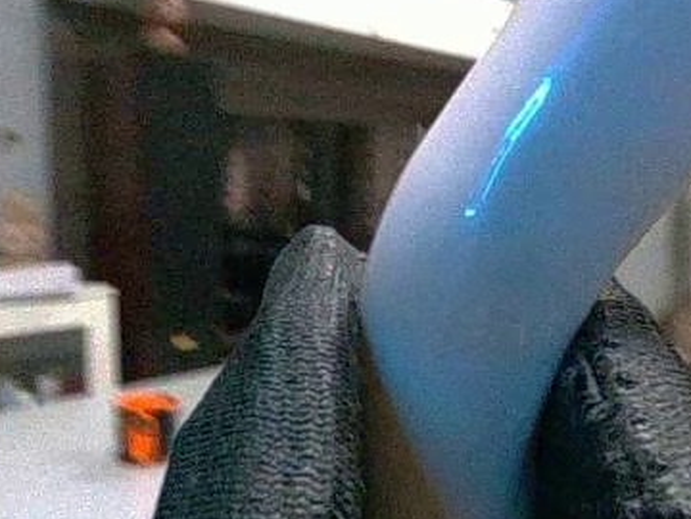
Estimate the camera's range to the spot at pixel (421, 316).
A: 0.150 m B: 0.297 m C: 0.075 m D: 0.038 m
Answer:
C
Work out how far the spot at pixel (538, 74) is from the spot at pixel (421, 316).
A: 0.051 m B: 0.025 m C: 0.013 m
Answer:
B
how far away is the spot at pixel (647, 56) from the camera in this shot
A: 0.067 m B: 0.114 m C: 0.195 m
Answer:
A
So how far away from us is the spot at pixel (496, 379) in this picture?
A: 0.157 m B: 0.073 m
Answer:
B
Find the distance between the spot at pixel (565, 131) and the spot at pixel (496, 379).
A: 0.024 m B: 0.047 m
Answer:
A
